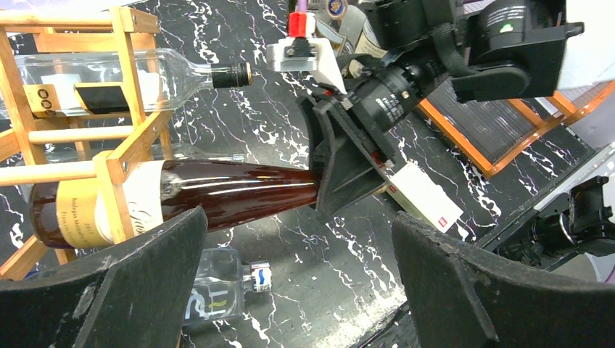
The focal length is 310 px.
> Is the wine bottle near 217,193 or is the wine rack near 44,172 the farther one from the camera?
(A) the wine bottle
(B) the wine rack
(A) the wine bottle
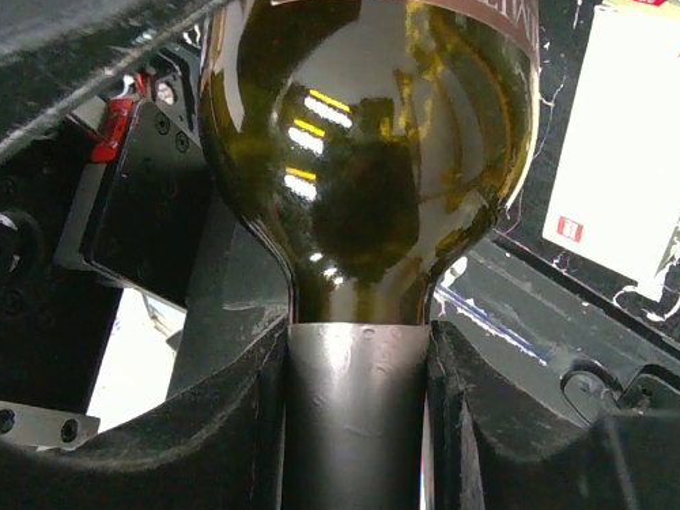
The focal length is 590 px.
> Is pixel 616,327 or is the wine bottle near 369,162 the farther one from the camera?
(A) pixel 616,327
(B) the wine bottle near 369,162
(A) pixel 616,327
